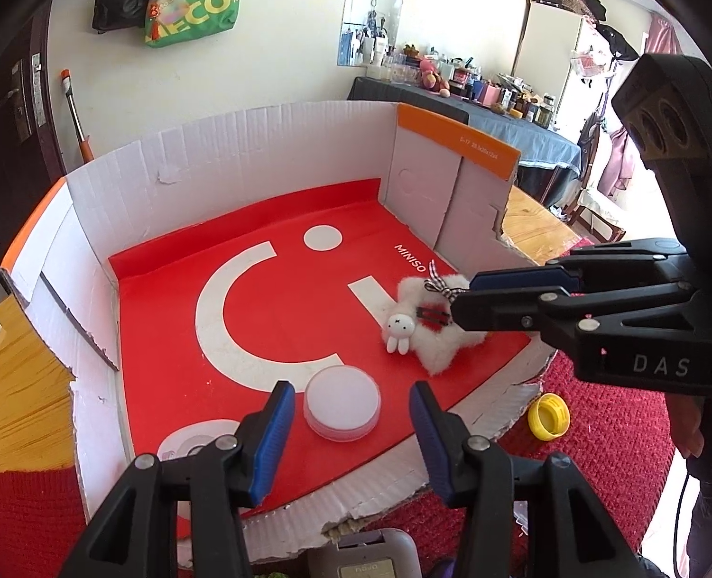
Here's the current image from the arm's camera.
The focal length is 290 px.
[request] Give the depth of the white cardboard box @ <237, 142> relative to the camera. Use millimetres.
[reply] Around 183 millimetres.
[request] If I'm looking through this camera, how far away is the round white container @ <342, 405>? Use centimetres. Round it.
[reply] Around 13 centimetres.
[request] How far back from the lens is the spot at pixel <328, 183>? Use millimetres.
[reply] Around 247 millimetres.
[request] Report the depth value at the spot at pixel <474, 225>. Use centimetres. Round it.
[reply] Around 21 centimetres.
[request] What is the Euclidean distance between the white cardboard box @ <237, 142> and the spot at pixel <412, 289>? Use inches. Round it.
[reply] Around 6 inches.
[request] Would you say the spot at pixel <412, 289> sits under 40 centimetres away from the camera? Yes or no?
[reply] Yes.
